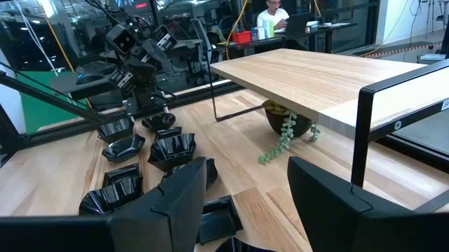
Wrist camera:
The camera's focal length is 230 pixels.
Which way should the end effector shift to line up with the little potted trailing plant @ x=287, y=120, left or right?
Right.

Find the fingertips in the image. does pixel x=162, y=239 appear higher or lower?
Lower.

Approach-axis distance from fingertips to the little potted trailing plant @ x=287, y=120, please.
0.293m.

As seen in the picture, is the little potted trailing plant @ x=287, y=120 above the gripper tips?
Yes.

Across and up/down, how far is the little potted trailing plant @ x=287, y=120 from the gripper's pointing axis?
Right by 0.096m and down by 0.078m.

